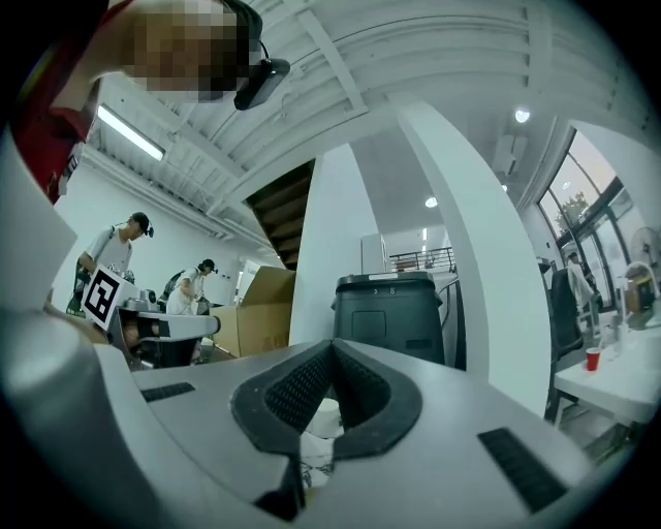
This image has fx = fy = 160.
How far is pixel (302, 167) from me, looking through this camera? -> 1.77m
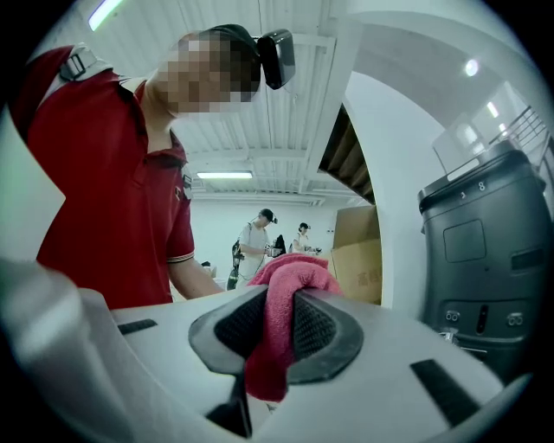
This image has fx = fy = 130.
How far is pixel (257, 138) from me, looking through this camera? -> 2.02m
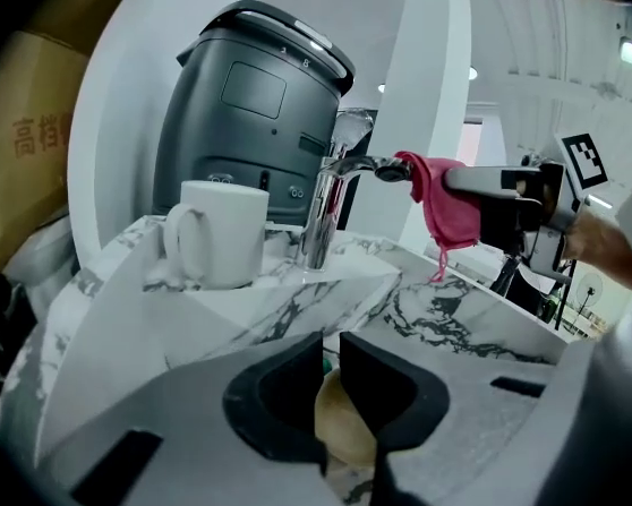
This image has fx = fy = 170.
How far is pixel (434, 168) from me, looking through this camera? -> 0.14m
